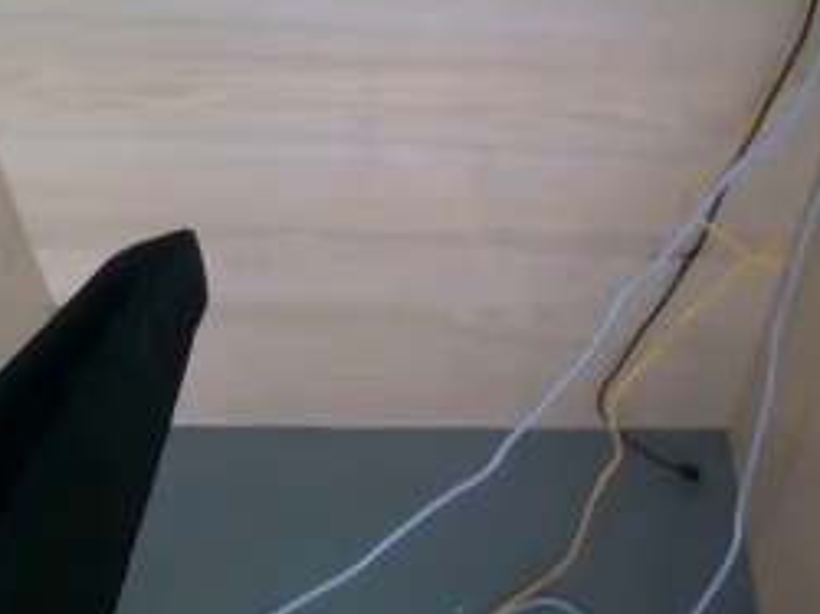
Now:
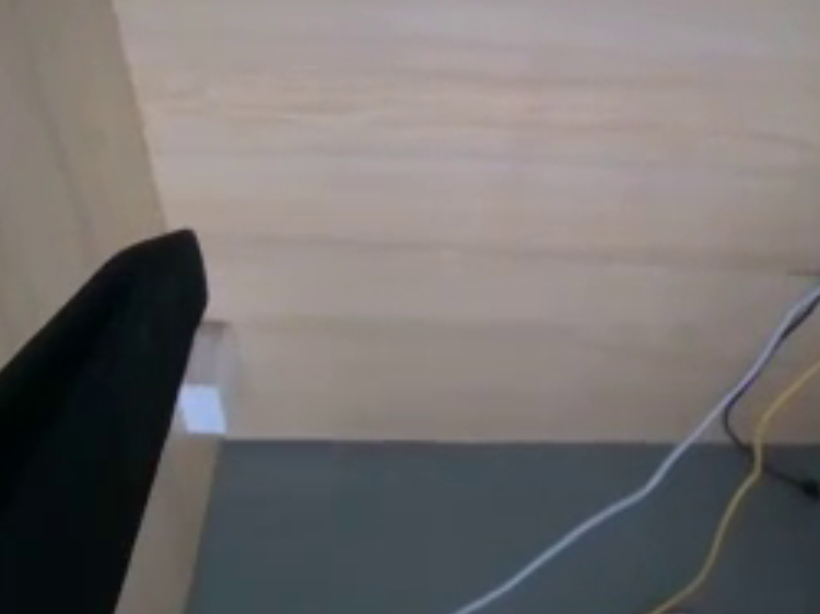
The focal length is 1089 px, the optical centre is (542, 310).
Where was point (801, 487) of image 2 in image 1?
[679, 471]
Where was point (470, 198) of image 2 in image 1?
[315, 180]
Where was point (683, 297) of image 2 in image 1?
[543, 280]
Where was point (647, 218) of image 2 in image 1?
[495, 200]
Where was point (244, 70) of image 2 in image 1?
[71, 52]
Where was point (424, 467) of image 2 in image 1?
[304, 451]
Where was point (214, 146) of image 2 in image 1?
[52, 127]
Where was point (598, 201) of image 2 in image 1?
[443, 183]
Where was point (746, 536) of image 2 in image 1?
[620, 521]
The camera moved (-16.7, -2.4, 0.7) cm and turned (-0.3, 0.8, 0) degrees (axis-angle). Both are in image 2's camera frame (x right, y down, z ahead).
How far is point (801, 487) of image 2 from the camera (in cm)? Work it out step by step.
In image 1: (679, 471)
Lens distortion: small
Without the rotation = (679, 471) rotated by (0.3, -0.8, 0) degrees = (663, 465)
Disparity in x = 663 - 801 = -138 px
Pixels from centre = 663 - 542 = 121 px
Depth = (focal length * move right - pixels from centre * move ahead) / disparity = (1089 * (-16.7) - 121 * 0.7) / (-138) = (-18186.3 - 84.7) / (-138) = -18271 / (-138) = 132.4 cm
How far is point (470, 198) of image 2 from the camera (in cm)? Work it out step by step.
In image 1: (315, 180)
Lens distortion: small
Without the rotation = (315, 180) rotated by (0.3, -0.8, 0) degrees = (299, 174)
Disparity in x = 299 - 470 = -171 px
Pixels from centre = 299 - 542 = -243 px
Depth = (focal length * move right - pixels from centre * move ahead) / disparity = (1089 * (-16.7) - (-243) * 0.7) / (-171) = (-18186.3 - (-170.1)) / (-171) = -18016.2 / (-171) = 105.4 cm
